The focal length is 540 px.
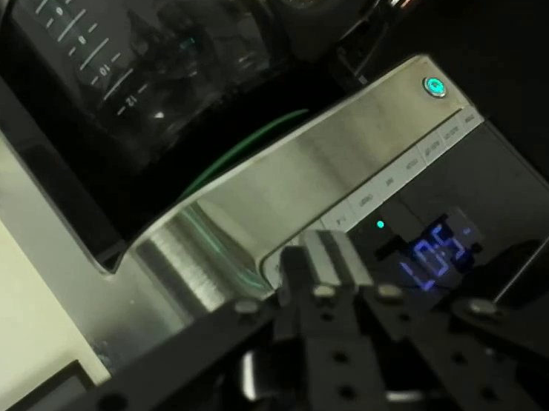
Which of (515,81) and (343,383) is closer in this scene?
(343,383)

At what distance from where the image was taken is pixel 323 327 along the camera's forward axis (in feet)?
0.380

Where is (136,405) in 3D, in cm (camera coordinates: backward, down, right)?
(-9.0, 3.4, -2.4)

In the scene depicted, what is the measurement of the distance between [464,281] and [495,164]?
0.066m

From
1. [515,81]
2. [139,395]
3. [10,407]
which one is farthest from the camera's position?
[515,81]

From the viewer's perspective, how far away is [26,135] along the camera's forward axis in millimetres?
242

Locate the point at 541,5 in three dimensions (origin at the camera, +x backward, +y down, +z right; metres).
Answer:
(-0.556, -0.194, 0.258)

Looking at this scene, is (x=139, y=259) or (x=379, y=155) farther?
(x=379, y=155)

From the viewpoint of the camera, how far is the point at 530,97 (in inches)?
24.13

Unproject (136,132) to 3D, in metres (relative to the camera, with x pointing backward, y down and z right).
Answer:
(-0.244, -0.033, -0.063)

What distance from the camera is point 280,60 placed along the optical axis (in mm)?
271

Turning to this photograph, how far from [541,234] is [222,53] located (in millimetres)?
165

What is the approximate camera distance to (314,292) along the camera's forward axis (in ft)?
0.431

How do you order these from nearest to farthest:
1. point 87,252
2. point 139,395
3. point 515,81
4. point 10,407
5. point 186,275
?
1. point 139,395
2. point 186,275
3. point 87,252
4. point 10,407
5. point 515,81

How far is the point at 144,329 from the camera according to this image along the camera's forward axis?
0.218 m

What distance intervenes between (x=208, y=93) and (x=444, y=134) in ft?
0.354

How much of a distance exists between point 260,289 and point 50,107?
5.83 inches

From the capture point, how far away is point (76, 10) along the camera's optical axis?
243 mm

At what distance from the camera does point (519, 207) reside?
0.249m

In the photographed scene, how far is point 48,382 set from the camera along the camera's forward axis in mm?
485

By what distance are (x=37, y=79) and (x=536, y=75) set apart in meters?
0.520

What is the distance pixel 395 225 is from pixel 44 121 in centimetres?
17.3

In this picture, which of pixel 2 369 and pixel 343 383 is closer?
pixel 343 383
